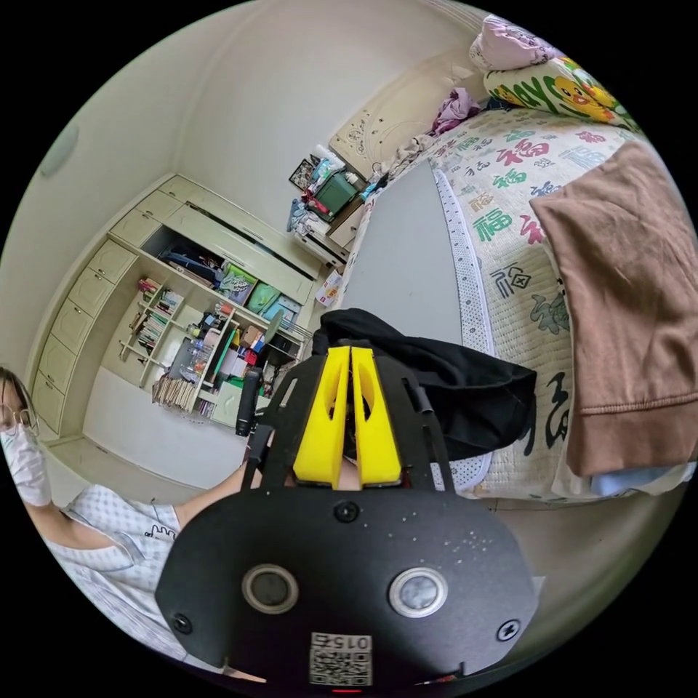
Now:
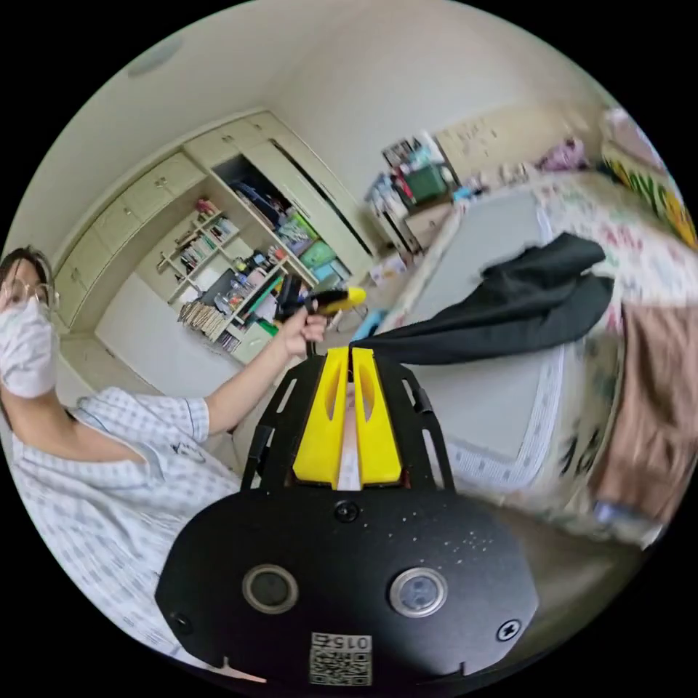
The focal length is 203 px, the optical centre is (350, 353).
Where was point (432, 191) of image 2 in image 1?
[344, 199]
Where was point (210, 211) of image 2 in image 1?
[152, 289]
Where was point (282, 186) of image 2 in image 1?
[210, 244]
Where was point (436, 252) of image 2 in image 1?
[353, 255]
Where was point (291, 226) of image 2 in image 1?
[230, 279]
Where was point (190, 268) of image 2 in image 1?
[149, 348]
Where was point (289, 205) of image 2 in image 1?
[222, 259]
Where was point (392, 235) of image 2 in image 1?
[324, 254]
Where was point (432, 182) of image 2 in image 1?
[340, 190]
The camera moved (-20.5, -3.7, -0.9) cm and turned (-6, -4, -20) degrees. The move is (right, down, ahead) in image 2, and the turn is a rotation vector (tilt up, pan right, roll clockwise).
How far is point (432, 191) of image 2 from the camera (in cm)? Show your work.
Same point in image 1: (344, 199)
Lens distortion: too large to triangulate
Estimated depth ≈ 166.4 cm
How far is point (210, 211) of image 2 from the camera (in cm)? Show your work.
Same point in image 1: (152, 289)
Lens distortion: too large to triangulate
Estimated depth ≈ 192.1 cm
